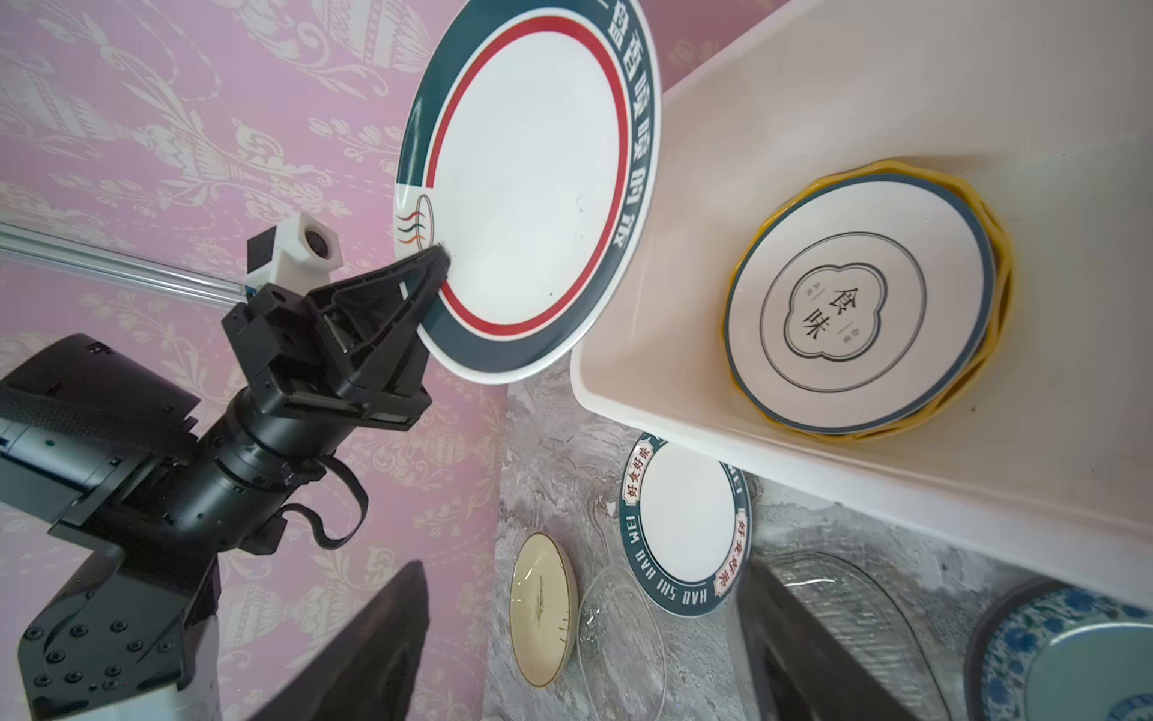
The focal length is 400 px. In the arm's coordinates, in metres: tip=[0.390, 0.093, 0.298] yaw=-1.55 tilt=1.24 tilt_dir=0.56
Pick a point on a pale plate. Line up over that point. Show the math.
Pale plate: pixel (859, 309)
Spot straight below the gripper: (990, 586)
Gap right in the picture ≈ -0.003 m
Gap up in the picture ≈ 0.166 m
Picture right, in the arm's axes = (cos(yaw), sin(yaw)) = (cos(-1.55), sin(-1.55)) = (0.021, -1.000)
Picture up, in the arm's axes = (-sin(yaw), cos(yaw)) = (1.000, 0.021)
Move = gap right × picture right + gap up × picture up = -0.003 × (0.021, -1.000) + 0.166 × (1.000, 0.021) = (0.166, 0.006) m
Goal = tip + move = (0.390, 0.093) + (0.166, 0.006) = (0.556, 0.099) m
Distance to move = √(0.166² + 0.006²) = 0.166 m
Lined up before the move (within 0.02 m)? 0.166 ≥ 0.02, so no
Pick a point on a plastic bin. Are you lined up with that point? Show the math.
Plastic bin: pixel (1003, 94)
Spot straight below the gripper: (990, 586)
Gap right in the picture ≈ 0.106 m
Gap up in the picture ≈ 0.218 m
Picture right, in the arm's axes = (cos(yaw), sin(yaw)) = (cos(-1.55), sin(-1.55)) = (0.021, -1.000)
Picture up, in the arm's axes = (-sin(yaw), cos(yaw)) = (1.000, 0.021)
Move = gap right × picture right + gap up × picture up = 0.106 × (0.021, -1.000) + 0.218 × (1.000, 0.021) = (0.220, -0.101) m
Goal = tip + move = (0.390, 0.093) + (0.220, -0.101) = (0.610, -0.008) m
Distance to move = √(0.220² + (-0.101)²) = 0.242 m
Lined up (within 0.02 m)? 0.242 ≥ 0.02, so no
